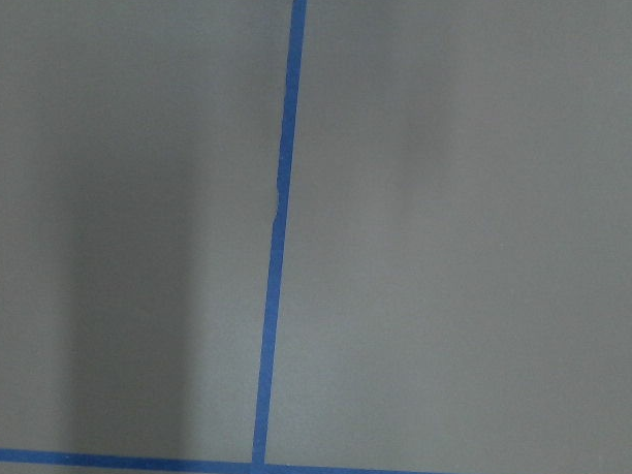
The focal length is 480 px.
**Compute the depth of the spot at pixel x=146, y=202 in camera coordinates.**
about 34.4 cm

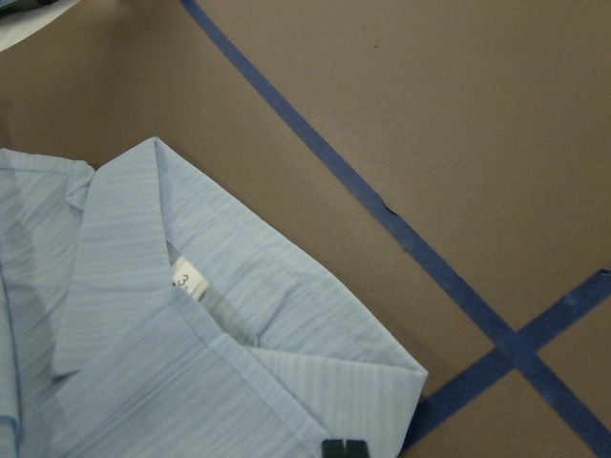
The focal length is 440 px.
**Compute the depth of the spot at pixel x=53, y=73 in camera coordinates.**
about 33.0 cm

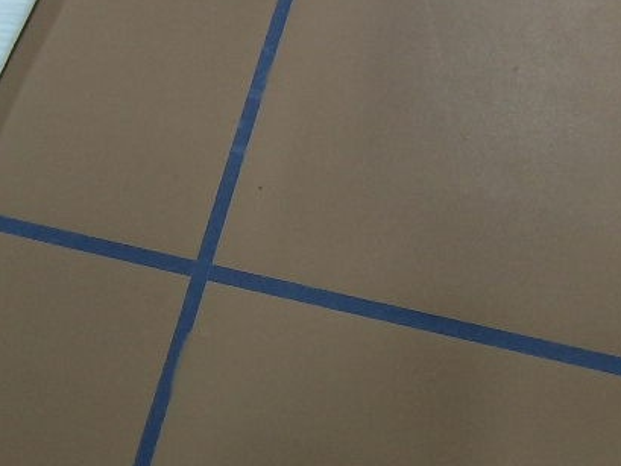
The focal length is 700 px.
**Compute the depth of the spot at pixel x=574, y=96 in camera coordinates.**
about 41.3 cm

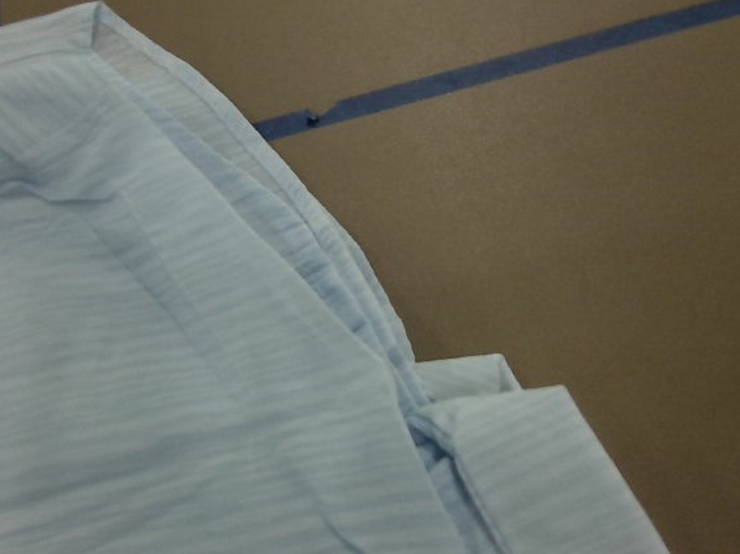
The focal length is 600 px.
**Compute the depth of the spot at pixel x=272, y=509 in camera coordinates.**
about 17.9 cm

